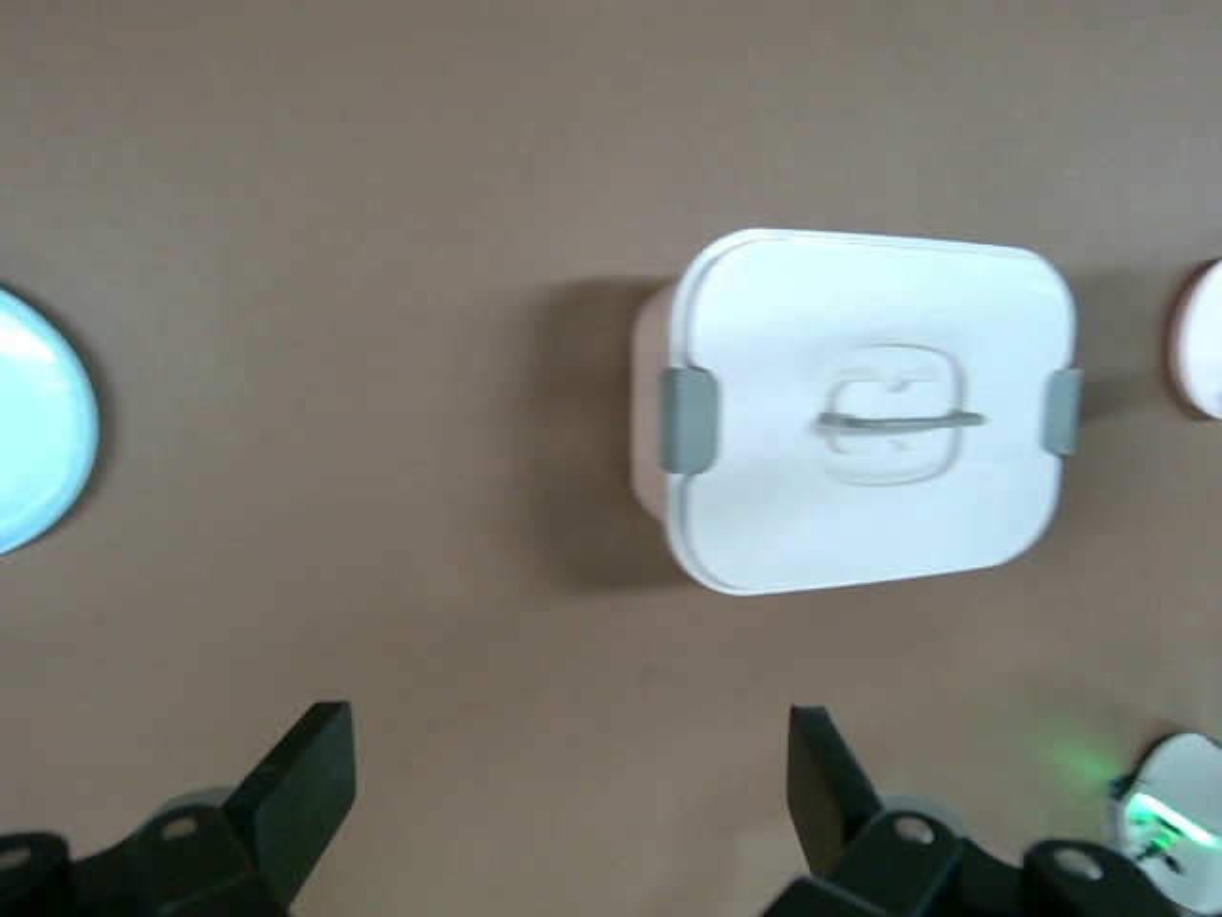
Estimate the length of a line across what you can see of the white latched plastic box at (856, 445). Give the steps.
True span ≈ 23.6 cm
Edge pixels: (856, 235), (856, 583)
Apparent span = 583 - 235 = 348 px
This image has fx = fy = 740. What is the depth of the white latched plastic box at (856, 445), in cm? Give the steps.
Distance from the camera = focal length · true span / apparent span = 740 · 23.6 / 348 = 50.2 cm
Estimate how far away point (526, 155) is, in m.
0.549
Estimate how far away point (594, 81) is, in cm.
55.7
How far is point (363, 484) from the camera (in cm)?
54.8
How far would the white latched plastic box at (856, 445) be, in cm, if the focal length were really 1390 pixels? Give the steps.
Distance from the camera = focal length · true span / apparent span = 1390 · 23.6 / 348 = 94.3 cm
